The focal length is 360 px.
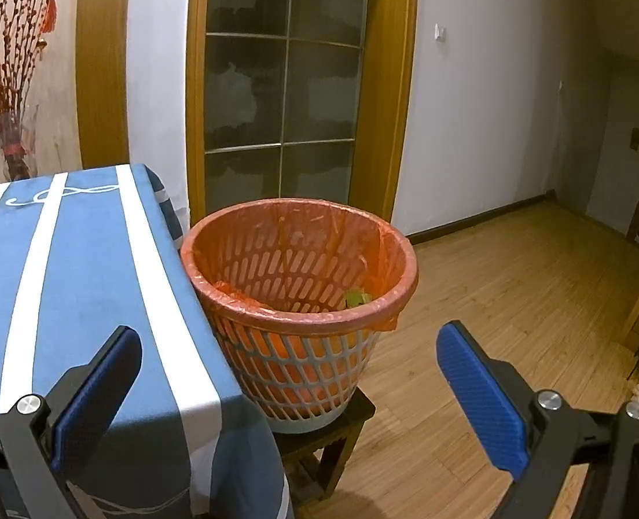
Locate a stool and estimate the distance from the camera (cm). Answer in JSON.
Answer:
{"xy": [327, 440], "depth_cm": 51.3}

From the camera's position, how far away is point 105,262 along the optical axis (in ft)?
1.084

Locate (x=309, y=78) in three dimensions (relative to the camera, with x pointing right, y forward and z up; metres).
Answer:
(-0.037, 1.544, 0.856)

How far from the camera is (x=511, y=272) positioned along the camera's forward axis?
192.5 centimetres

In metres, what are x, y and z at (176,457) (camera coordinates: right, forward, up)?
(-0.099, 0.216, -0.146)

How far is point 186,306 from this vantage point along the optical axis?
0.293 meters

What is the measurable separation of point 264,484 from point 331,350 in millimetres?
155

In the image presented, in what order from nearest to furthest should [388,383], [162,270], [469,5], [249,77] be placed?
[162,270]
[388,383]
[249,77]
[469,5]

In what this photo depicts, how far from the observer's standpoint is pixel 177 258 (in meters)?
0.360

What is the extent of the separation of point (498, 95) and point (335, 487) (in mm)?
2373

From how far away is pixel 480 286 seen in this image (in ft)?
5.817

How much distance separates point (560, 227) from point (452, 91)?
6.085 feet

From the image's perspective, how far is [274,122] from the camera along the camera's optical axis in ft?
5.134

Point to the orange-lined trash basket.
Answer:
(299,306)

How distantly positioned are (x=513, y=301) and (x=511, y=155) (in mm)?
1356

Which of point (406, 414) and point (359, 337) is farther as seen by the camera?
point (406, 414)

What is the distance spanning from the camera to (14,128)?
51.8 cm

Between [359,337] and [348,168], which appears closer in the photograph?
[359,337]

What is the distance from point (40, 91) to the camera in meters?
0.731
